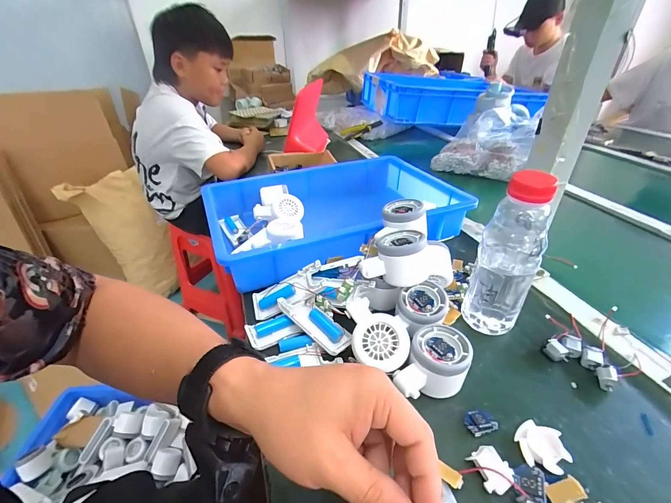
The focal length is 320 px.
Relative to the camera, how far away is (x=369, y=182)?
0.72 meters

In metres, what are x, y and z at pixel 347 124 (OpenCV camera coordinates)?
(0.046, -0.480, 1.208)

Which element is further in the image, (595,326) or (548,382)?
(595,326)

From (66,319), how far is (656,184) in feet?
5.81

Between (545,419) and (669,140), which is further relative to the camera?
(669,140)

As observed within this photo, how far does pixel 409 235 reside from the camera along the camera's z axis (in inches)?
15.53

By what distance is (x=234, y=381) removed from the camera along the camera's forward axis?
0.22 metres

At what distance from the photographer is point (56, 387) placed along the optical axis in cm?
112.2

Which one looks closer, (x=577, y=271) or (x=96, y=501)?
(x=96, y=501)

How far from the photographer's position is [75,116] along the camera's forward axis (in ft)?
4.27

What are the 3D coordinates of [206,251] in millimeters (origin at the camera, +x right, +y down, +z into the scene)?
(-463, 1, 1147)

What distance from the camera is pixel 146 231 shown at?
141.2 centimetres

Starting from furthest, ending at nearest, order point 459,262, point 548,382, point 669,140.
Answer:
1. point 669,140
2. point 459,262
3. point 548,382

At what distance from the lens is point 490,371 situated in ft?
1.19

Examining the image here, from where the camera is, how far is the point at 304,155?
862mm

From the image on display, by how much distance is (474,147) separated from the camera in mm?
837

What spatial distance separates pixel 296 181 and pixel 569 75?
486mm

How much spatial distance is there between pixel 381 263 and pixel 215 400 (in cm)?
23.2

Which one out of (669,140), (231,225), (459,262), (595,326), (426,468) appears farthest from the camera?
(669,140)

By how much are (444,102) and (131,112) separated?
1547mm

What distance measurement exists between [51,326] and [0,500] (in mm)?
175

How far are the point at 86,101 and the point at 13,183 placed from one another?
0.44 m

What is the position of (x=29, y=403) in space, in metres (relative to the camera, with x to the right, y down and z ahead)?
(-1.021, 0.508, 1.068)
